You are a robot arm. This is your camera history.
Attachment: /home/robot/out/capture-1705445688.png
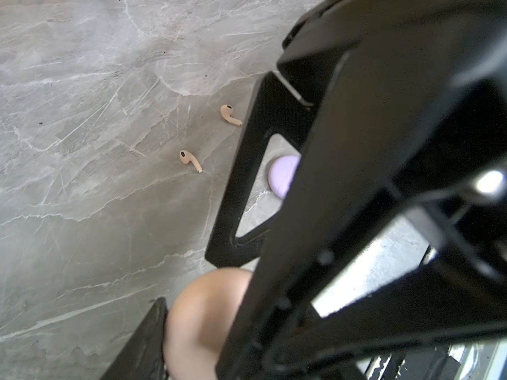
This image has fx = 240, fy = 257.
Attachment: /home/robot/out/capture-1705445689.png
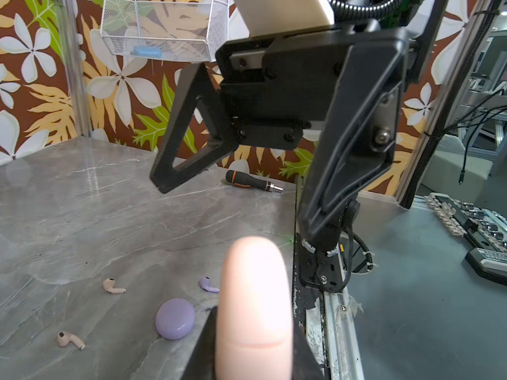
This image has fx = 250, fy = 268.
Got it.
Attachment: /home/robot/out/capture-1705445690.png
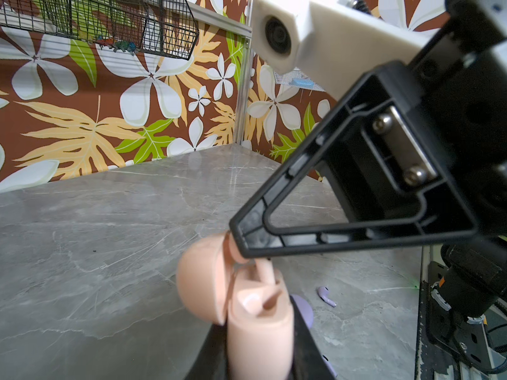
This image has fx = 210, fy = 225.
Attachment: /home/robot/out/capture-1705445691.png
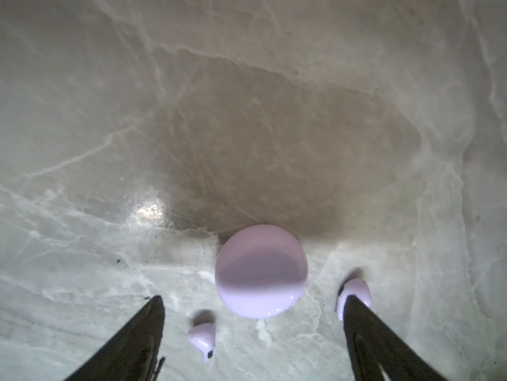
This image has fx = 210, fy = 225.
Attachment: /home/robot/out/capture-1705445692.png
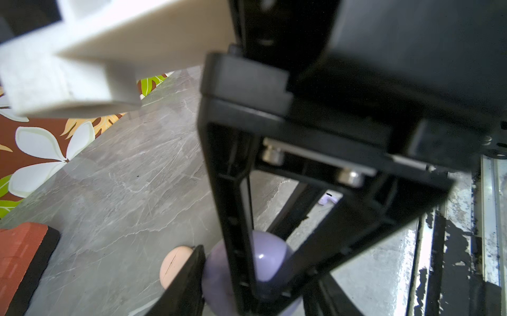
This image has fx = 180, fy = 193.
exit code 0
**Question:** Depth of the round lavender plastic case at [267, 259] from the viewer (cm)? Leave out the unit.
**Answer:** 7.5

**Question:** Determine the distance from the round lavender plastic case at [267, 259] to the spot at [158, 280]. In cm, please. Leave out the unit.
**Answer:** 24.9

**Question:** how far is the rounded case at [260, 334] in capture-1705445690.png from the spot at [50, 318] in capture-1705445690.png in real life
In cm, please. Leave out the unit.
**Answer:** 33.5

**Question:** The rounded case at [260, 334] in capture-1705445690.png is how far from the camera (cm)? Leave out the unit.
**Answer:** 5.7

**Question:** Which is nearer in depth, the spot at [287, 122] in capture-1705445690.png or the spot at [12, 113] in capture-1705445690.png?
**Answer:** spot at [12, 113] in capture-1705445690.png

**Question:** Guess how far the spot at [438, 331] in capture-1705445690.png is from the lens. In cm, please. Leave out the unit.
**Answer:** 31.8

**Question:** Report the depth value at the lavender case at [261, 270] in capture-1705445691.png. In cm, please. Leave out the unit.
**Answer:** 10.4

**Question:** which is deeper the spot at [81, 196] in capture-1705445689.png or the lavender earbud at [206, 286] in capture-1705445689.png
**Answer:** spot at [81, 196] in capture-1705445689.png

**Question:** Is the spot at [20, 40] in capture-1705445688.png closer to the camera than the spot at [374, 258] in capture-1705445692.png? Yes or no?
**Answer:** No.

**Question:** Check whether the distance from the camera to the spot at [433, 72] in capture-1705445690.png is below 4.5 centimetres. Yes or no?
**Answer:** No.

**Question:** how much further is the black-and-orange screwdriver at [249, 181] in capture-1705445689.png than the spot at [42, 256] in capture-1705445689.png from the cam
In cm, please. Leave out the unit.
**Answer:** 26.7

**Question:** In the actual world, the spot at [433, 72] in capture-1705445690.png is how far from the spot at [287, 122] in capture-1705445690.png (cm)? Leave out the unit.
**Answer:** 75.8

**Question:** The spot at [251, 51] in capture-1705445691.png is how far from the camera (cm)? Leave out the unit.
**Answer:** 9.1

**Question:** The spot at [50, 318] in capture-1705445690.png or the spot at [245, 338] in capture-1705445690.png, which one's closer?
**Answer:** spot at [245, 338] in capture-1705445690.png

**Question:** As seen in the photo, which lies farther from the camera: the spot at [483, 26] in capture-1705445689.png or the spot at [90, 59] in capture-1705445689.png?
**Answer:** spot at [90, 59] in capture-1705445689.png

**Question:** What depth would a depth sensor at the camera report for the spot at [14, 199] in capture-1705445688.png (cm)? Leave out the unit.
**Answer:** 25.4

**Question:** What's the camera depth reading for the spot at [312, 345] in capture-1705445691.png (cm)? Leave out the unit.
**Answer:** 15.7

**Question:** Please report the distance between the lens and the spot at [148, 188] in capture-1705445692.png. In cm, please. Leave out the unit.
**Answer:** 34.6

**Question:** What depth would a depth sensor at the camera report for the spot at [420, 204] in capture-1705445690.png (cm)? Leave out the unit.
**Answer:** 7.3

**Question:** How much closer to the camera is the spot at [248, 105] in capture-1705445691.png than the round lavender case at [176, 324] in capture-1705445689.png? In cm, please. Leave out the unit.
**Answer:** 21.5

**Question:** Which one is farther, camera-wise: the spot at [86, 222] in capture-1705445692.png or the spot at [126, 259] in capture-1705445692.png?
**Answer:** spot at [86, 222] in capture-1705445692.png

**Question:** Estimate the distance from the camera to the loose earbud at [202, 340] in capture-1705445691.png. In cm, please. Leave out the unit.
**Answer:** 12.5

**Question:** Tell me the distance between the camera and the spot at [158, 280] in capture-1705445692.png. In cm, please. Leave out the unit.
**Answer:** 24.5

